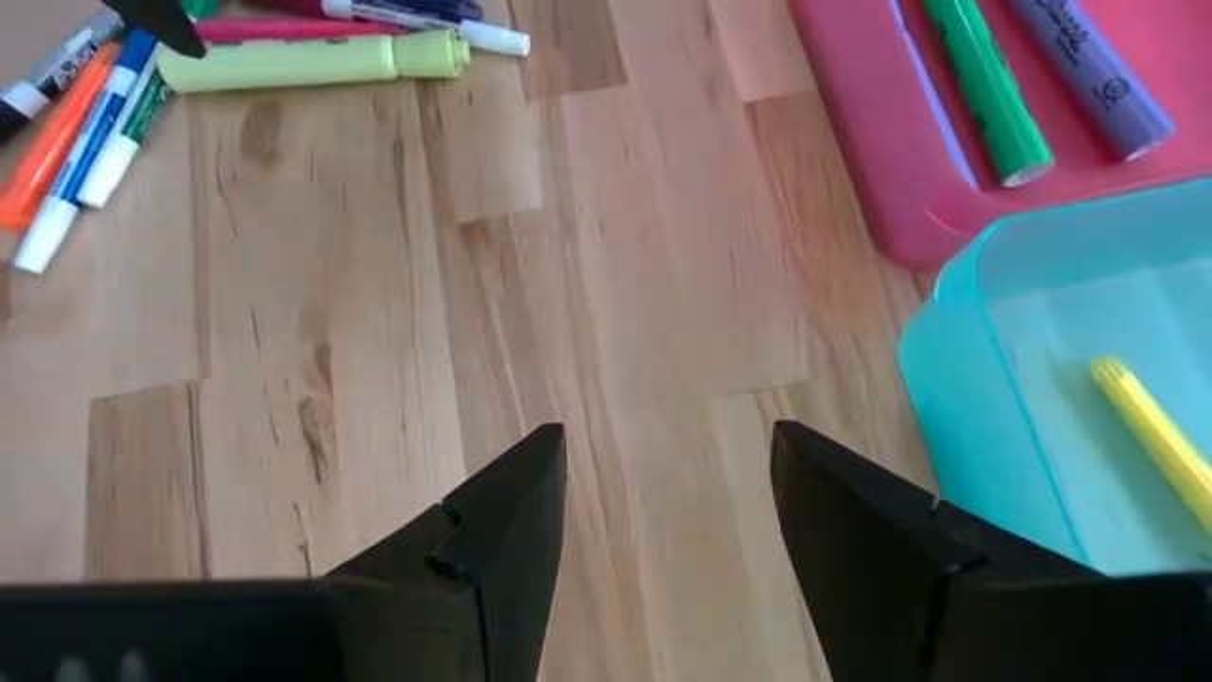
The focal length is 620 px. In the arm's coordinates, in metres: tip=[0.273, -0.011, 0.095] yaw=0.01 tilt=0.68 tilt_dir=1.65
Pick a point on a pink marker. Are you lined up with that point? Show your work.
Pink marker: at (233, 29)
Spot straight below the gripper: (666, 492)
Gap right in the picture ≈ -0.177 m
Gap up in the picture ≈ 0.187 m
Picture right, in the arm's axes = (cos(yaw), sin(yaw)) = (cos(0.01), sin(0.01)) = (1.000, 0.010)
Picture up, in the arm's axes = (-sin(yaw), cos(yaw)) = (-0.010, 1.000)
Move = gap right * picture right + gap up * picture up = -0.177 * (1.000, 0.010) + 0.187 * (-0.010, 1.000) = (-0.179, 0.185) m
New position = tip + move = (0.273, -0.011) + (-0.179, 0.185) = (0.094, 0.174) m
Distance to move = sqrt((-0.179)^2 + 0.185^2) = 0.257 m
Lined up (within 0.02 m)? 0.257 >= 0.02, so no
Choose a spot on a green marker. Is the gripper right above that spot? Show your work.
Green marker: at (1012, 133)
Spot straight below the gripper: (666, 492)
Gap right in the picture ≈ 0.134 m
Gap up in the picture ≈ 0.130 m
Picture right, in the arm's axes = (cos(yaw), sin(yaw)) = (cos(0.01), sin(0.01)) = (1.000, 0.010)
Picture up, in the arm's axes = (-sin(yaw), cos(yaw)) = (-0.010, 1.000)
Move = gap right * picture right + gap up * picture up = 0.134 * (1.000, 0.010) + 0.130 * (-0.010, 1.000) = (0.133, 0.131) m
New position = tip + move = (0.273, -0.011) + (0.133, 0.131) = (0.406, 0.120) m
Distance to move = sqrt(0.133^2 + 0.131^2) = 0.187 m
Lined up (within 0.02 m)? 0.187 >= 0.02, so no
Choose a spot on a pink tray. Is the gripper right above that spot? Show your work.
Pink tray: at (928, 209)
Spot straight below the gripper: (666, 492)
Gap right in the picture ≈ 0.083 m
Gap up in the picture ≈ 0.080 m
Picture right, in the arm's axes = (cos(yaw), sin(yaw)) = (cos(0.01), sin(0.01)) = (1.000, 0.010)
Picture up, in the arm's axes = (-sin(yaw), cos(yaw)) = (-0.010, 1.000)
Move = gap right * picture right + gap up * picture up = 0.083 * (1.000, 0.010) + 0.080 * (-0.010, 1.000) = (0.082, 0.081) m
New position = tip + move = (0.273, -0.011) + (0.082, 0.081) = (0.355, 0.070) m
Distance to move = sqrt(0.082^2 + 0.081^2) = 0.115 m
Lined up (within 0.02 m)? 0.115 >= 0.02, so no
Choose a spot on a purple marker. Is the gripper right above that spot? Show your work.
Purple marker: at (1122, 105)
Spot straight below the gripper: (666, 492)
Gap right in the picture ≈ 0.177 m
Gap up in the picture ≈ 0.141 m
Picture right, in the arm's axes = (cos(yaw), sin(yaw)) = (cos(0.01), sin(0.01)) = (1.000, 0.010)
Picture up, in the arm's axes = (-sin(yaw), cos(yaw)) = (-0.010, 1.000)
Move = gap right * picture right + gap up * picture up = 0.177 * (1.000, 0.010) + 0.141 * (-0.010, 1.000) = (0.176, 0.143) m
New position = tip + move = (0.273, -0.011) + (0.176, 0.143) = (0.449, 0.132) m
Distance to move = sqrt(0.176^2 + 0.143^2) = 0.227 m
Lined up (within 0.02 m)? 0.227 >= 0.02, so no
